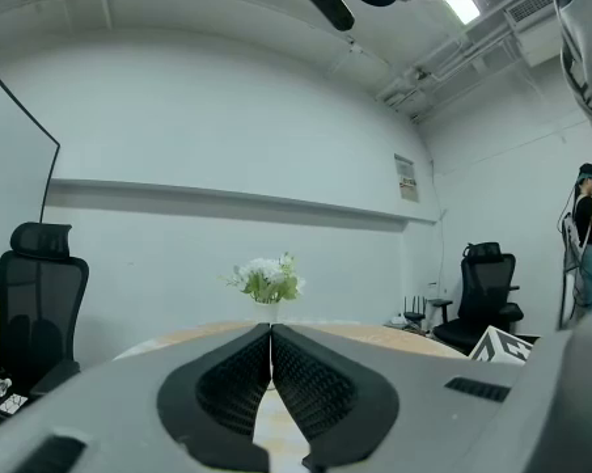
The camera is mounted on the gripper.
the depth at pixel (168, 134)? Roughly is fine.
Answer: About 104 centimetres.
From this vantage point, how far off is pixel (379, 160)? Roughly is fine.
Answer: About 196 centimetres.
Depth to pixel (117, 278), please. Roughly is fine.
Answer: About 95 centimetres.
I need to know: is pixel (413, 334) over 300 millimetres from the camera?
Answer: Yes.
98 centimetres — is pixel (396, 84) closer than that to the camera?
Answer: No.
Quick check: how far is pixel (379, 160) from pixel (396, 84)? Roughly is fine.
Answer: About 105 centimetres.
